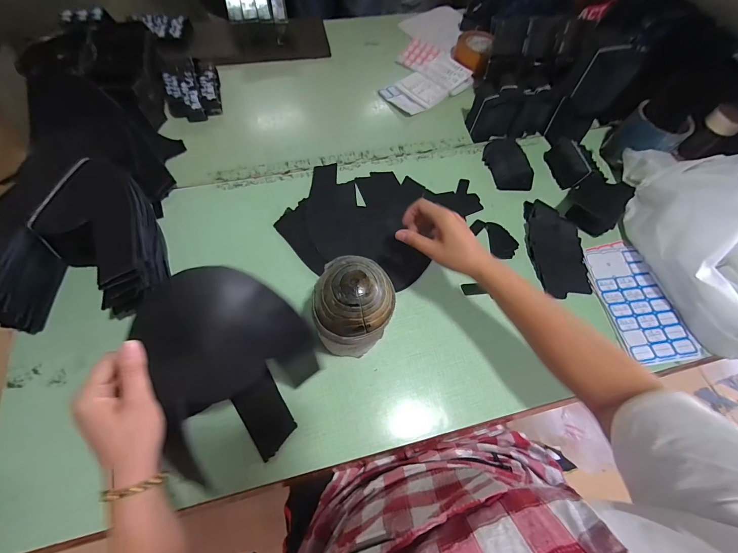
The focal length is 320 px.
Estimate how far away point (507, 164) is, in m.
0.66
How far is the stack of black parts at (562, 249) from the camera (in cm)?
59.6
